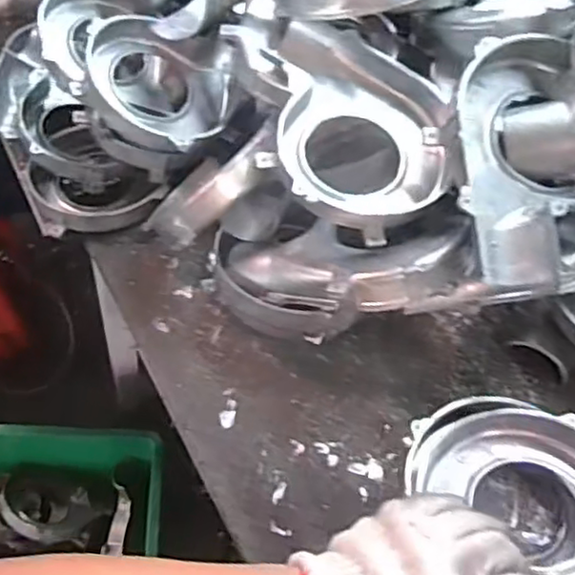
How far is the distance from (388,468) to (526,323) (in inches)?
7.65

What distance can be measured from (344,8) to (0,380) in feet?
3.205

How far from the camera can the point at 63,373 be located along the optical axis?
3.970ft

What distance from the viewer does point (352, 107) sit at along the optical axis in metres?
0.579

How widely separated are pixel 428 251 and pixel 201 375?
216 millimetres

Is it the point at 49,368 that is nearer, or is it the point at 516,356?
the point at 516,356

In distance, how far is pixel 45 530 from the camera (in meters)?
0.976

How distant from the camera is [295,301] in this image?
545 millimetres

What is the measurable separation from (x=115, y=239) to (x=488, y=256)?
342 mm

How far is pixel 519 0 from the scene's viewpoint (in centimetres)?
62.3

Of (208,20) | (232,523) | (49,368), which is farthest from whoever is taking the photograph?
(49,368)

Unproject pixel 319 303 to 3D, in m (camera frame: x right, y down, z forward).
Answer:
(0.024, 0.013, 0.547)

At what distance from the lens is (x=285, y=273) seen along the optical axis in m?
0.540

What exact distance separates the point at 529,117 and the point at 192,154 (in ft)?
1.004

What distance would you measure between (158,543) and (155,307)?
480 mm

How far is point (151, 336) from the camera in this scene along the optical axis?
581 mm

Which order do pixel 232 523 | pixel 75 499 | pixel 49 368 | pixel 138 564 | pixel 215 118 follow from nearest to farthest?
pixel 138 564
pixel 232 523
pixel 215 118
pixel 75 499
pixel 49 368

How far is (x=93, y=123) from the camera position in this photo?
2.070 ft

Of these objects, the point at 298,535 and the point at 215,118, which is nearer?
the point at 298,535

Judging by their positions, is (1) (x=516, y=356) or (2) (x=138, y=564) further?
(1) (x=516, y=356)

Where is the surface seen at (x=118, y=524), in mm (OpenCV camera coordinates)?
(-270, 376, 1034)

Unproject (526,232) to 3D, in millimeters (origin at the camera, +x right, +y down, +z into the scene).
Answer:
(170, -41, 501)

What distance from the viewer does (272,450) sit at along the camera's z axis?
0.543 m
